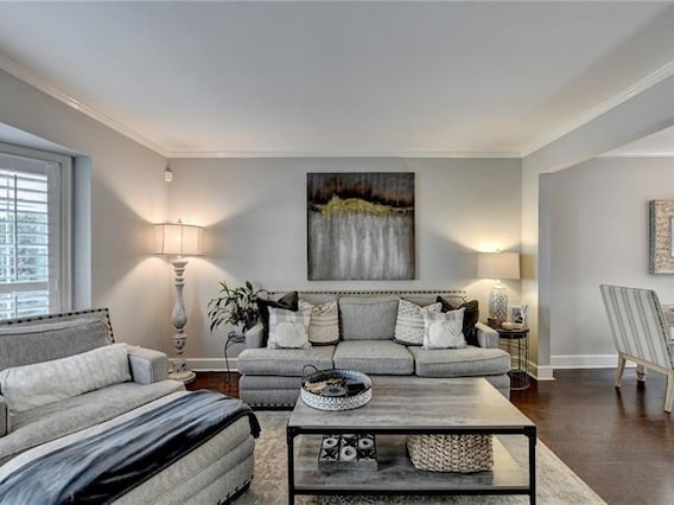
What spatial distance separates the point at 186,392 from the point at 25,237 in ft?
5.67

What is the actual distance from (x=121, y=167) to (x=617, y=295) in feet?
15.9

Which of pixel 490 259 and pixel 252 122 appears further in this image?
pixel 490 259

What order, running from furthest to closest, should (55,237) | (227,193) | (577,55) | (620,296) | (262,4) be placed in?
(227,193) > (620,296) > (55,237) > (577,55) > (262,4)

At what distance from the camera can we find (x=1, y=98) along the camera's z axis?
225 centimetres

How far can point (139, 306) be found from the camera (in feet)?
12.0

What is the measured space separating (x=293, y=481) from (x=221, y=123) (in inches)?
112

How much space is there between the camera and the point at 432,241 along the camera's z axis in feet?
14.0

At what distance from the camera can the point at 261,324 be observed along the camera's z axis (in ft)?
11.9

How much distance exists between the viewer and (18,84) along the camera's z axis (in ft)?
7.74

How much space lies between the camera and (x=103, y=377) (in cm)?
235

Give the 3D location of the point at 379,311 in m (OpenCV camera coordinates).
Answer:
(0.44, 0.61, 3.87)

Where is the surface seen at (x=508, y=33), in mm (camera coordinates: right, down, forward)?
(898, -1149, 1953)

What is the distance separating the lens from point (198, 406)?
6.84 feet

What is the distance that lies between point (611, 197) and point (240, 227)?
436 cm

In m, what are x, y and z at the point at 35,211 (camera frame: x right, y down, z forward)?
(-2.31, -0.31, 2.80)

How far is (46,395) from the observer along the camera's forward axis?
206cm

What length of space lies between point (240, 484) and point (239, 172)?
3180mm

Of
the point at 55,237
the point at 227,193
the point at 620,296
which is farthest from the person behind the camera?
the point at 227,193

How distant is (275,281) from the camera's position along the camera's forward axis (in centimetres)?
424

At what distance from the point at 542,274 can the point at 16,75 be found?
4.71 metres

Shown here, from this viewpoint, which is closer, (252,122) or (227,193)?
(252,122)
